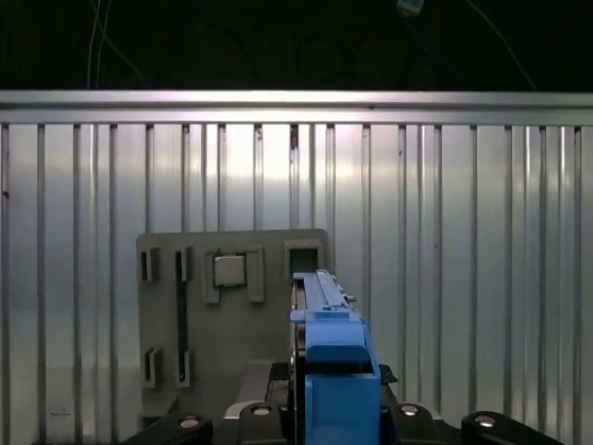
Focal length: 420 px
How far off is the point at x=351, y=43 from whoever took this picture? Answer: 1268mm
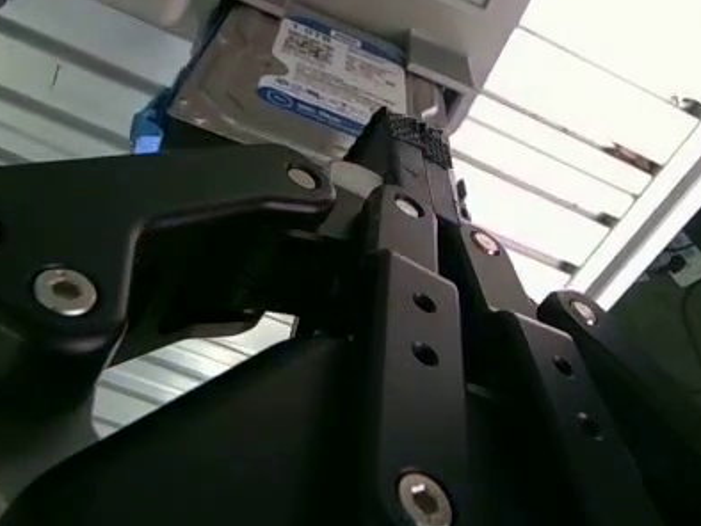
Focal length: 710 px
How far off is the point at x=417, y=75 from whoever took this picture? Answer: 321mm
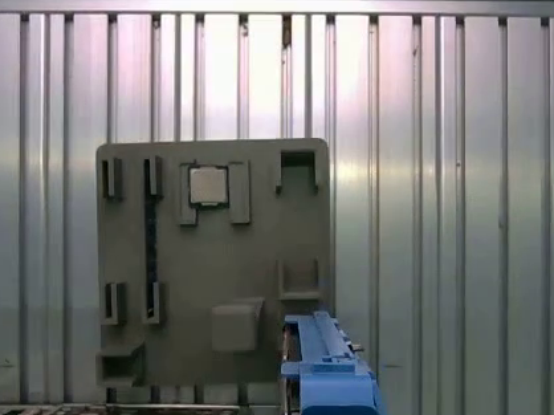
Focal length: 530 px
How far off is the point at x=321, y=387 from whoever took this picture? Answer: 124mm
